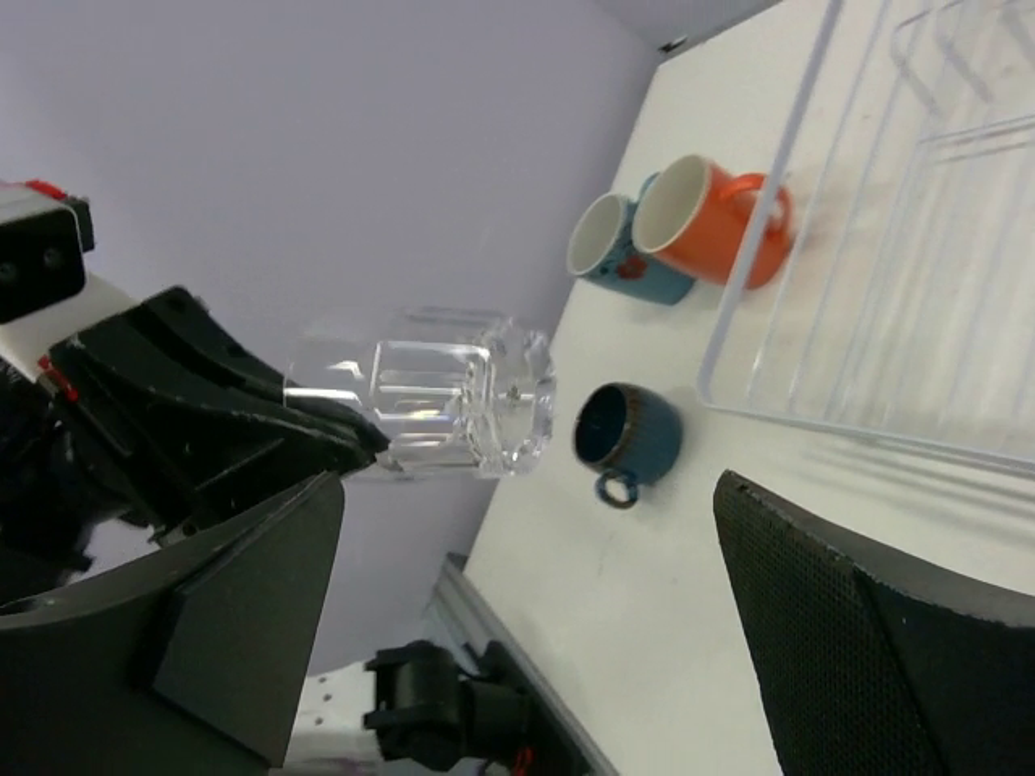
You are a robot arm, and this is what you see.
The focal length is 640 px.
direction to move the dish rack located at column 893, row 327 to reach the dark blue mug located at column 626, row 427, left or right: left
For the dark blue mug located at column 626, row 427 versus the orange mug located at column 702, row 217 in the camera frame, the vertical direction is down.
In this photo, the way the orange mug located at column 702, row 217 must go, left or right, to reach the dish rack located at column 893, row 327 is right.
